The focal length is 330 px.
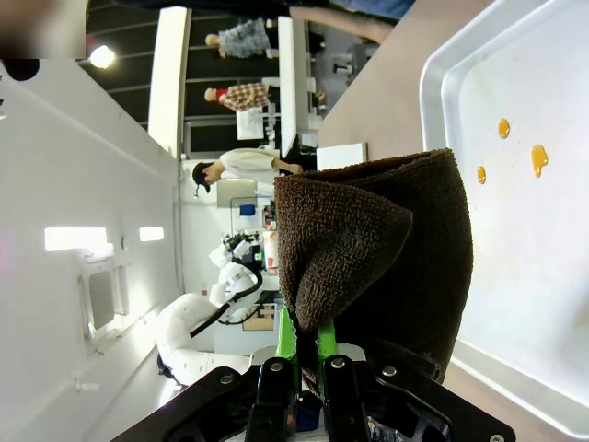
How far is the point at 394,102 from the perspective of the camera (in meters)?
0.528

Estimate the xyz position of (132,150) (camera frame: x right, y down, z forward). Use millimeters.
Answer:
(-2066, -979, 3857)

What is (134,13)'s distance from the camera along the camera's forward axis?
5045mm

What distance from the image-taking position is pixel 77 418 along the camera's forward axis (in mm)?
1884

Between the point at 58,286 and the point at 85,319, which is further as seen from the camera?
the point at 85,319

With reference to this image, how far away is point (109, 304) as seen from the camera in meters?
2.923

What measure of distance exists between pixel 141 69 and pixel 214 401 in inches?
260.75

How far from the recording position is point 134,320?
3507 mm

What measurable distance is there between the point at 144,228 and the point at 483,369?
14.775 ft

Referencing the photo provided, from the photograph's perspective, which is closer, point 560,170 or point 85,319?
point 560,170

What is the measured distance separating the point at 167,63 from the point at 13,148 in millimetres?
4638

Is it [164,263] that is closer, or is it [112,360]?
[112,360]

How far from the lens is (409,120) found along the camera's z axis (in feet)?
1.569

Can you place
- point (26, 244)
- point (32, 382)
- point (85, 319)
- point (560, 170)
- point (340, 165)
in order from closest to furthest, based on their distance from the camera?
1. point (560, 170)
2. point (340, 165)
3. point (32, 382)
4. point (26, 244)
5. point (85, 319)

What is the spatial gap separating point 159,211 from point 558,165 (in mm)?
5285

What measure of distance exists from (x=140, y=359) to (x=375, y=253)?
4092 mm

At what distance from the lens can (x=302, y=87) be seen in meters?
1.908

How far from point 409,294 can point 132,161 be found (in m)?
4.332

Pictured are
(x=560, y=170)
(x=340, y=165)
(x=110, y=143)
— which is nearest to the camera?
(x=560, y=170)

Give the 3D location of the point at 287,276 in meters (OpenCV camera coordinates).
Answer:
(-0.003, 0.019, 0.126)

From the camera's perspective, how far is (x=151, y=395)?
3522 mm

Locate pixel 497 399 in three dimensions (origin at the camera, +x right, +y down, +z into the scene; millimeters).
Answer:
(216, 183, 278)

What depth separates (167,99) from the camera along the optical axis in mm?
5509
